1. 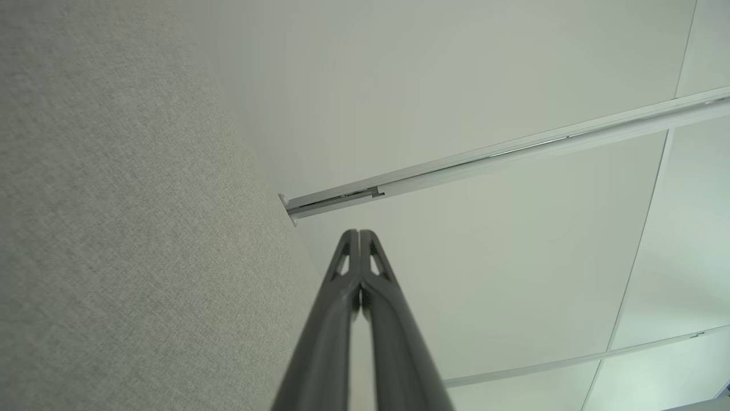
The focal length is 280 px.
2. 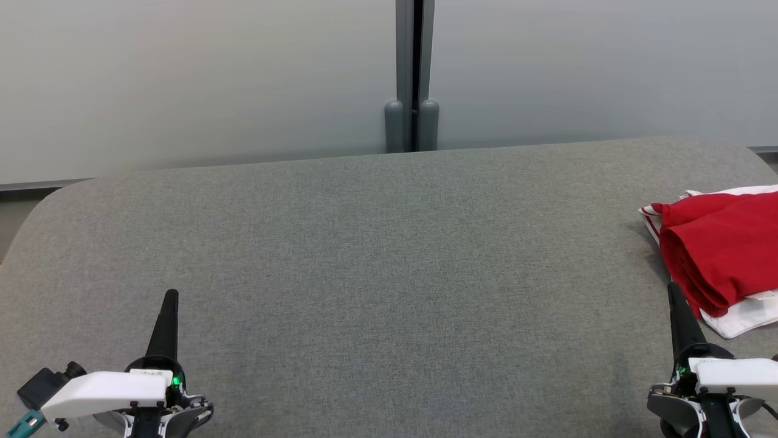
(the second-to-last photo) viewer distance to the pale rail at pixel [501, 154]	72 cm
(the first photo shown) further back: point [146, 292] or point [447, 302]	Point [447, 302]
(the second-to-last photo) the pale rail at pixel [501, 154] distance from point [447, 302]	54 cm
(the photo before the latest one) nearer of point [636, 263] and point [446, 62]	Point [446, 62]
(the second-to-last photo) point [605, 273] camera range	98 cm
